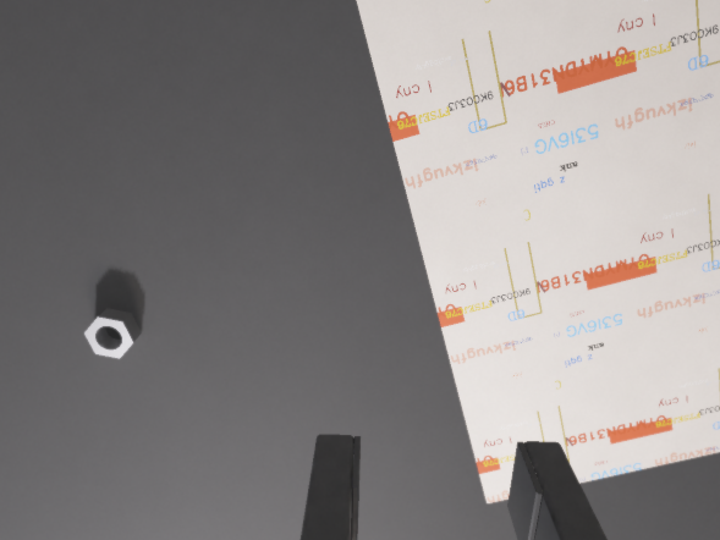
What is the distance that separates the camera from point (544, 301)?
25.3 cm

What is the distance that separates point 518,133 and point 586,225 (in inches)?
2.05

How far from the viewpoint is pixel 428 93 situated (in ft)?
0.727

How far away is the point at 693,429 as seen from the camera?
277 mm

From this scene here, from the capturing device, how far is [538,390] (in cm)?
26.9

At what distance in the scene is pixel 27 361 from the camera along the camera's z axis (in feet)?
0.869

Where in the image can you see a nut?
(106, 341)

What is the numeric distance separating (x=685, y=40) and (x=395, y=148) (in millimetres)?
121

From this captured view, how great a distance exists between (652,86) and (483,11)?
7.6 centimetres

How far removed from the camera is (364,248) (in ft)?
0.803

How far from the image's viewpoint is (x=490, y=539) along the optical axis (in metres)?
0.303

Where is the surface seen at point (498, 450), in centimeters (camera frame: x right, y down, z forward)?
(7.2, 9.4, 28.2)

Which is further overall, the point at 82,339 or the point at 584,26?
the point at 82,339

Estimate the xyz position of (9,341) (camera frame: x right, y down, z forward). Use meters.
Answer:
(-0.168, 0.034, 0.261)

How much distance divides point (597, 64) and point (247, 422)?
0.750 ft

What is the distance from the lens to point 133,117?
0.740 feet

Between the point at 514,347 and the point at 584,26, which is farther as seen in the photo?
the point at 514,347
